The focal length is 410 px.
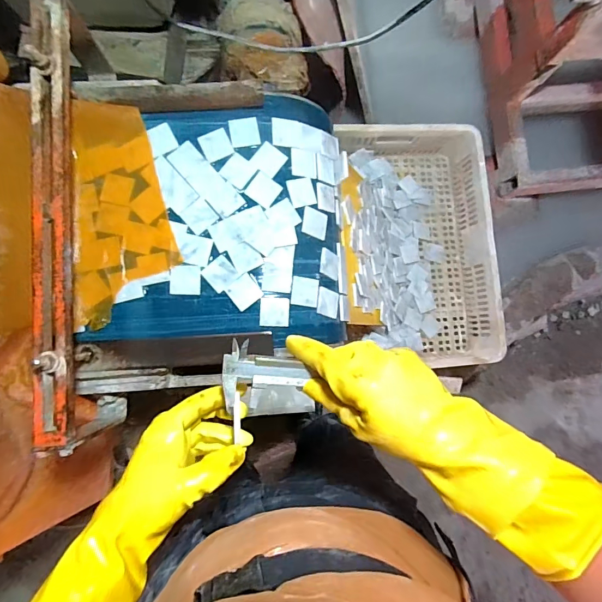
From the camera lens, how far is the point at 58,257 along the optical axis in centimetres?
53.3

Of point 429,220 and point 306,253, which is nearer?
point 306,253

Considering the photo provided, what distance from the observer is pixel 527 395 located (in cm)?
122.8

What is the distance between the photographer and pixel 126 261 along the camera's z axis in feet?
2.07

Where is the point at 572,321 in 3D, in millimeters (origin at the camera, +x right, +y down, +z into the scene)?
(848, 65, 1252)

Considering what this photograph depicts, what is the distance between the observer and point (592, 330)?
124.8cm

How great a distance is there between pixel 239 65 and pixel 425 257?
59.5cm

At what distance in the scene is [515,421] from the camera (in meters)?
1.23

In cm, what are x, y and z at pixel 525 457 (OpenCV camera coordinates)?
(17.0, 11.9, 30.6)

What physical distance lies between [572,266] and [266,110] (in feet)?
3.31

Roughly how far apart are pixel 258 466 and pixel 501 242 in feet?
3.21

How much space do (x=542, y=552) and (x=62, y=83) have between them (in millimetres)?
714

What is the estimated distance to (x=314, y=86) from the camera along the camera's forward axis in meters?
0.99

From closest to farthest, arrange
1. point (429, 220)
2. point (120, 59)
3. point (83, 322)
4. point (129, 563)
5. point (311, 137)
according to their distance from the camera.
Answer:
point (129, 563)
point (83, 322)
point (311, 137)
point (120, 59)
point (429, 220)

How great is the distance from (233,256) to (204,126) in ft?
0.69

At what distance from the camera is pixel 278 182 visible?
25.59 inches

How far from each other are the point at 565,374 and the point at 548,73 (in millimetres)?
854

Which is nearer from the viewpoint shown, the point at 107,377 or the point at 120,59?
the point at 107,377

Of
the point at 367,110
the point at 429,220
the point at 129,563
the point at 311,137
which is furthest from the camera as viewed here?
the point at 367,110

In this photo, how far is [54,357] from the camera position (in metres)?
0.52

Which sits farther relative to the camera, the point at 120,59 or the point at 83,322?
the point at 120,59

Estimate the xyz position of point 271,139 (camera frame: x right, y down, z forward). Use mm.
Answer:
(-47, -259, 648)

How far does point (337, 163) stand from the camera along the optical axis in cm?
71.9
